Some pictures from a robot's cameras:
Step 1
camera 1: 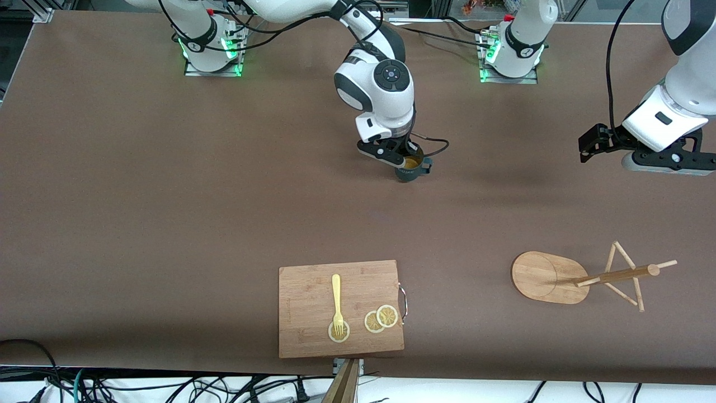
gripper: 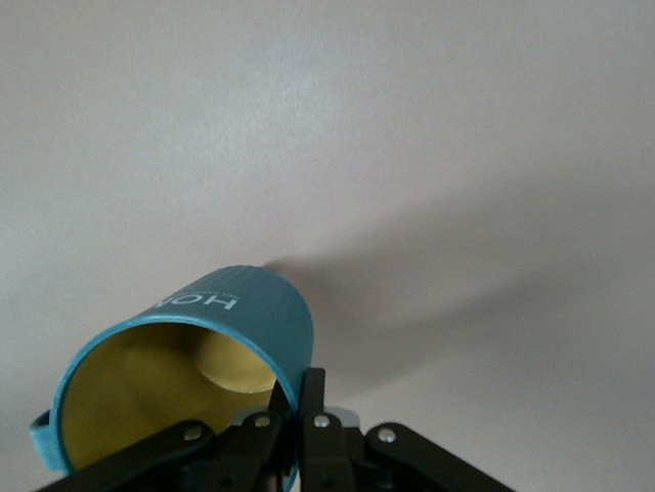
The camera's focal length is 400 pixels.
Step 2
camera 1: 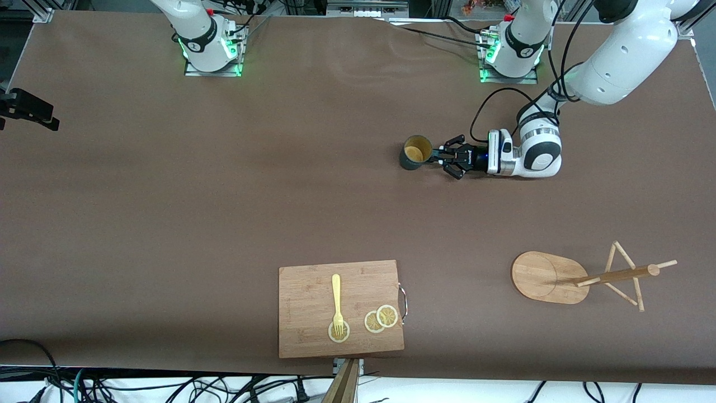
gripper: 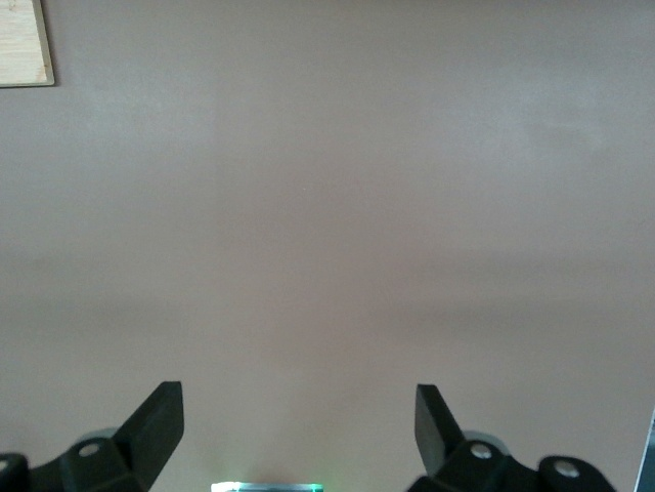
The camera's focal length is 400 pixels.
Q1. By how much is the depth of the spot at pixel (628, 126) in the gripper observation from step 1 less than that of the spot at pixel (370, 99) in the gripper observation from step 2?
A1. 13.3 inches

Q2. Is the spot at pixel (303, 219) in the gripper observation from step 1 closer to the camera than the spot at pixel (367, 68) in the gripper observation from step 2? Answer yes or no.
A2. yes

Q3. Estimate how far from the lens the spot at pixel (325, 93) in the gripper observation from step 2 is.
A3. 22.0 inches

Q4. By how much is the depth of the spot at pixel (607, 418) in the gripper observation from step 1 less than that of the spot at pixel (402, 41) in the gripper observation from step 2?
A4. 11.4 inches

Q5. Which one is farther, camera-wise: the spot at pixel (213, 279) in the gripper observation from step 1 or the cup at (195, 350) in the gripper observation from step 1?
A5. the cup at (195, 350) in the gripper observation from step 1

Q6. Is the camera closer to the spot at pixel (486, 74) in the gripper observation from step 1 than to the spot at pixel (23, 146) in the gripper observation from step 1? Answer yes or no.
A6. yes

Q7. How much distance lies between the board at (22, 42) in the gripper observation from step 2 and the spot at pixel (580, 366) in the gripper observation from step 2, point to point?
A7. 38.3 inches

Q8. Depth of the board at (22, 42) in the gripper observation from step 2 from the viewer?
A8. 20.7 inches

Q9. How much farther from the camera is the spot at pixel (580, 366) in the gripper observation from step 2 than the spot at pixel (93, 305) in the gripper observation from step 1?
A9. 15.3 inches

